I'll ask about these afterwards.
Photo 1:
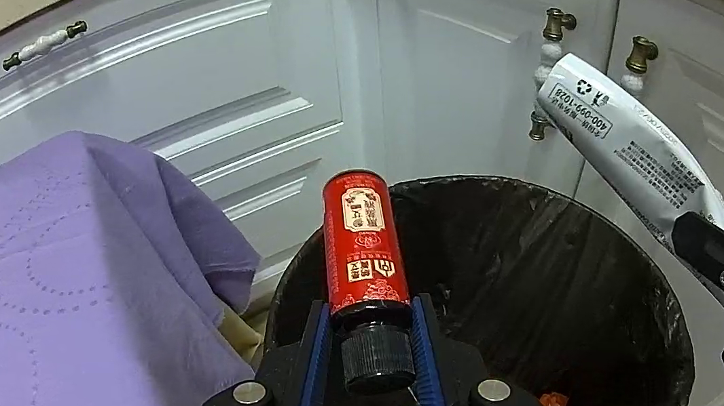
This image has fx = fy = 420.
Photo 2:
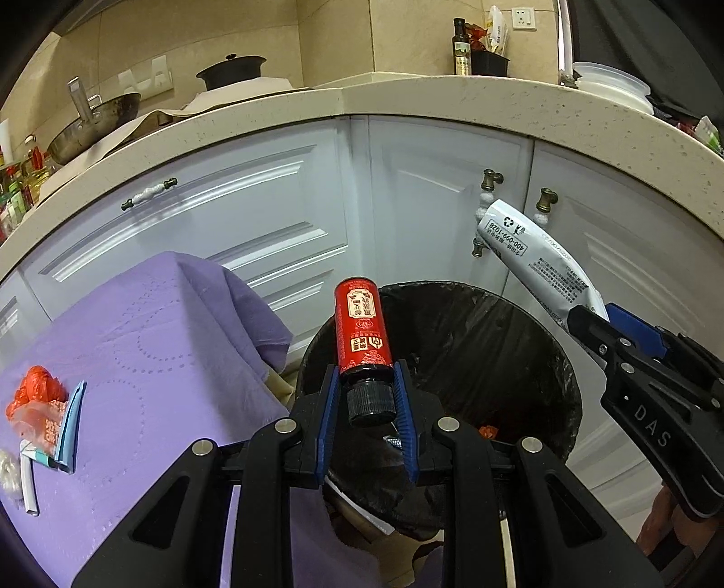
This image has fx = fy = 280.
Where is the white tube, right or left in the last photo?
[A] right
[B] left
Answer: [A]
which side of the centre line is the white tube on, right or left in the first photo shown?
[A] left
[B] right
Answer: [B]
